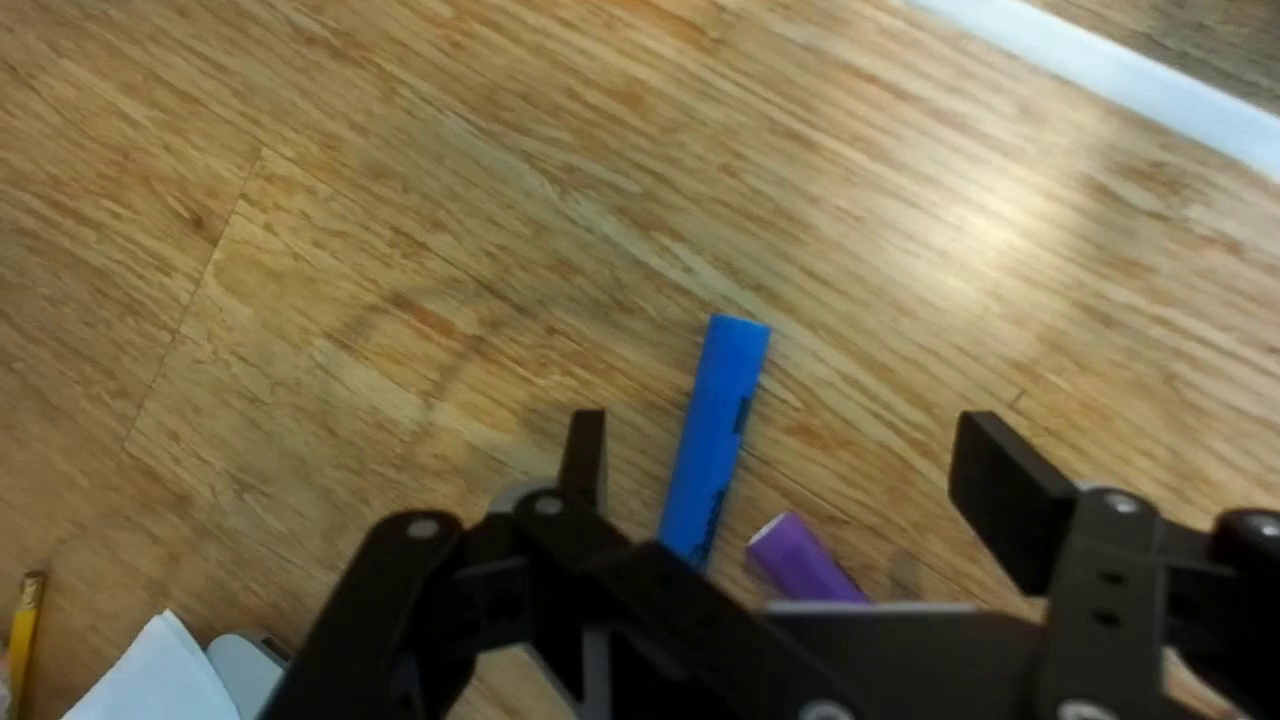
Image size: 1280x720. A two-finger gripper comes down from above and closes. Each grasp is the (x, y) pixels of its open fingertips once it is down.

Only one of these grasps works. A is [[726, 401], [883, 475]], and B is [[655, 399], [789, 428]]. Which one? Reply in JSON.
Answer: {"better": "B", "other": "finger_hits_object"}

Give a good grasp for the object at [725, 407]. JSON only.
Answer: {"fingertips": [[653, 417], [779, 453]]}

